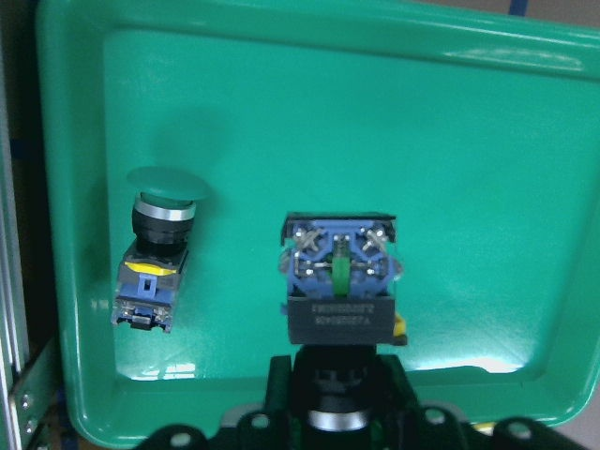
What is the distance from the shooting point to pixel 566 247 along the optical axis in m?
0.284

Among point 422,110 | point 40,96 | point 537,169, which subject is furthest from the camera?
point 537,169

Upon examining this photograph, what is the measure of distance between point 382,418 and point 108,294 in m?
0.173

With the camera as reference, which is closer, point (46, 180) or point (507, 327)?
point (46, 180)

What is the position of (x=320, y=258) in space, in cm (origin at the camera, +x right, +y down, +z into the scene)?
(0.6, 1.1, 14.0)

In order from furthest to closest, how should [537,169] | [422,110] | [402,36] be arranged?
[537,169]
[422,110]
[402,36]

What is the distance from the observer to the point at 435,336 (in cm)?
29.0

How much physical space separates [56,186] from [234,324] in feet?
0.409

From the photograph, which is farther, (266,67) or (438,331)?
(438,331)

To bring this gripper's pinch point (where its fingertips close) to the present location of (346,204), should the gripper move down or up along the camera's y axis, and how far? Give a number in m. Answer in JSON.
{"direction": "up", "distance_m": 0.069}

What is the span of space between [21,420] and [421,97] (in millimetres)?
250

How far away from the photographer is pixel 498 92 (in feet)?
0.798

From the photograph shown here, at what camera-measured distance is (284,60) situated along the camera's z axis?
0.221 meters

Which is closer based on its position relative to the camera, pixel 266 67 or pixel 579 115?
pixel 266 67

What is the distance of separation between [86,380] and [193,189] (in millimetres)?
123

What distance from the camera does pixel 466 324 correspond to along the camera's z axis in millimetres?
291

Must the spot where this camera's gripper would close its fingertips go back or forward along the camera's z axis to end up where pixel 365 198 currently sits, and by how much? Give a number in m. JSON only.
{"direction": "forward", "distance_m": 0.091}

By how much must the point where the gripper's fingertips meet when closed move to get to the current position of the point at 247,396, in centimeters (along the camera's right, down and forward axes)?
(-4.6, 5.1, 11.6)

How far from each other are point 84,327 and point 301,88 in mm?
169

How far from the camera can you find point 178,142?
0.226 meters

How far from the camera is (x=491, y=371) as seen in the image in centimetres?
30.7

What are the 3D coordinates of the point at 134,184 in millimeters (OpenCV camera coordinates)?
(-77, -19, 199)

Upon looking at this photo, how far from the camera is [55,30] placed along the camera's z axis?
181 mm

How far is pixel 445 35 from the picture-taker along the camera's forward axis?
214 millimetres

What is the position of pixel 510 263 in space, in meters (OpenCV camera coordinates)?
(0.134, 0.025, 0.281)

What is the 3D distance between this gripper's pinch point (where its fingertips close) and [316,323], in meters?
0.036

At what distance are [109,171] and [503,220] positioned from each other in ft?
0.757
